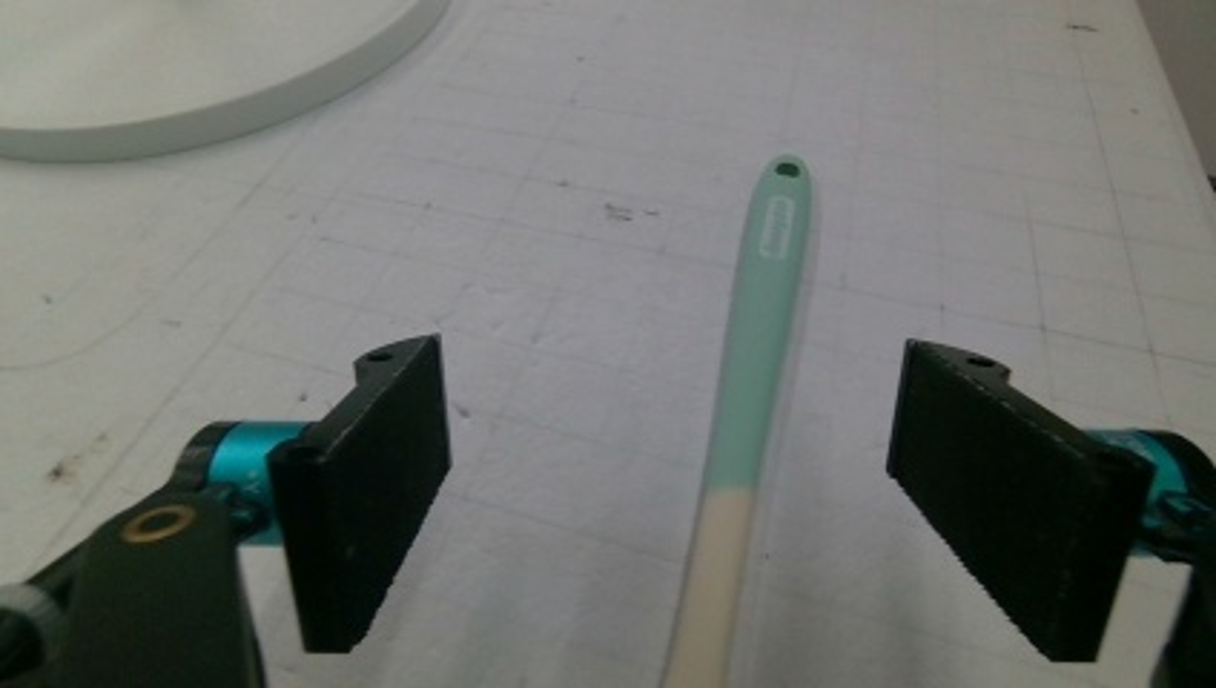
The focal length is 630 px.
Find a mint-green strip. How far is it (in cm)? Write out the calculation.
Pixel: (767, 273)
Opposite edges: (730, 319), (789, 330)
Apparent size = √((789 − 730)² + (330 − 319)²) = 60 px
Actual size ≈ 1.5 cm
Depth = focal length × actual size / apparent size = 630 × 1.5 / 60 = 15.8 cm
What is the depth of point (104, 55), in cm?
21.9
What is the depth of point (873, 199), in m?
0.182
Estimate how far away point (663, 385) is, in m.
0.146
